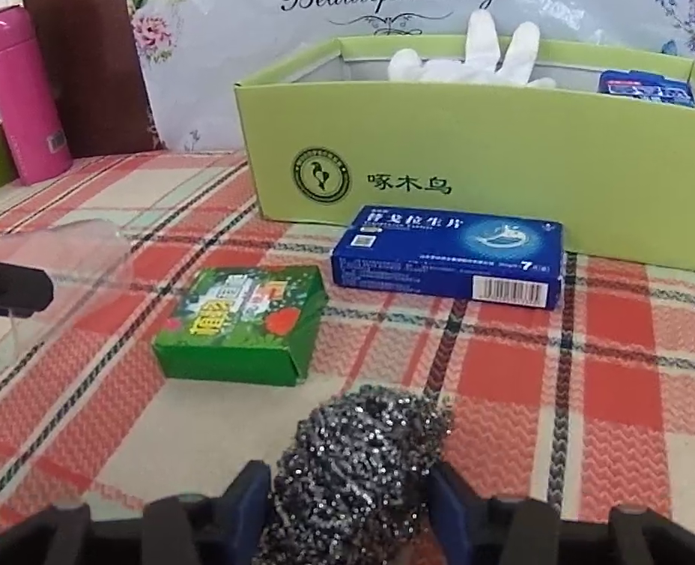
(1) I'd like the distance from the camera to the point at column 500, row 457.
(A) 7 in
(B) 5 in
(C) 11 in
Solution: A
(2) How far does the point at column 462, row 456 lie from the point of view of this shot?
(A) 3 in
(B) 7 in
(C) 14 in
Solution: B
(3) Which of the point at column 397, row 115 and the point at column 38, row 289 is at the greater distance from the camera?
(A) the point at column 397, row 115
(B) the point at column 38, row 289
Solution: A
(4) Give me the range from the camera to the point at column 190, row 237.
(A) 9 in
(B) 13 in
Solution: B
